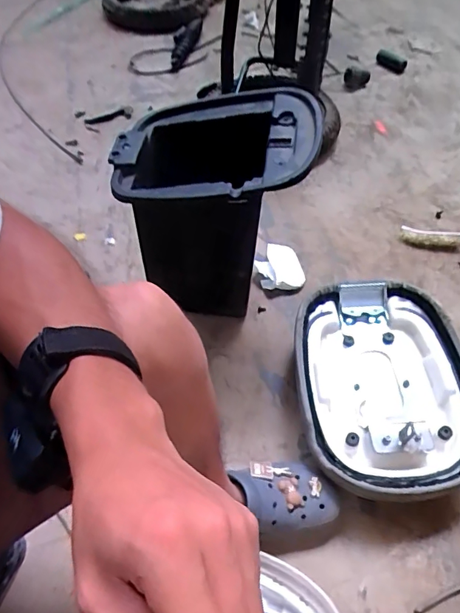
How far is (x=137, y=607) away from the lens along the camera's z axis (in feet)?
0.607

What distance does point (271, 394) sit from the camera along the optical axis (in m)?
0.818

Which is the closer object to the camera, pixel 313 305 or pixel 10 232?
pixel 10 232

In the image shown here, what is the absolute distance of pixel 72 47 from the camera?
4.761 feet

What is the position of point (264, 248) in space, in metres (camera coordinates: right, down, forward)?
(0.069, -0.116, 0.983)

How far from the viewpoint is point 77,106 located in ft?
4.133

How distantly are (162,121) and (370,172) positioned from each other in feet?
1.753

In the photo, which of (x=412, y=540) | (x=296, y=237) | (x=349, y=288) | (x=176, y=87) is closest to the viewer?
(x=412, y=540)

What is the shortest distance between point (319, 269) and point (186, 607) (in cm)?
84.2

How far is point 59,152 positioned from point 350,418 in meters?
0.912

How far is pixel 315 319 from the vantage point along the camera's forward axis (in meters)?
0.814

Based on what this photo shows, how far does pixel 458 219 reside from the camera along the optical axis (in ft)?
3.489

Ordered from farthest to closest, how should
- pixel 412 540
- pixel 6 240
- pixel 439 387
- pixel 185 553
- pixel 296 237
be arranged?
1. pixel 296 237
2. pixel 439 387
3. pixel 412 540
4. pixel 6 240
5. pixel 185 553

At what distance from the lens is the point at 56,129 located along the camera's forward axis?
121.6 cm

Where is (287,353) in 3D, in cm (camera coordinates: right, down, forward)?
(10.4, 8.6, 85.7)

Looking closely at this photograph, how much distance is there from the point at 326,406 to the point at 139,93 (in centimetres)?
97.0

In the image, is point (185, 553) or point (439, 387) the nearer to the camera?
point (185, 553)

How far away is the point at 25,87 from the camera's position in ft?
4.319

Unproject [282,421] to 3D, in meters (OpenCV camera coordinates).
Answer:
(0.087, 0.194, 0.786)

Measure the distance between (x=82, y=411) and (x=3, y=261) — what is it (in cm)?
13.5

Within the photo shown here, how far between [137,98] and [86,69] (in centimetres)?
23.1

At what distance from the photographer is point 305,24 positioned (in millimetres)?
994
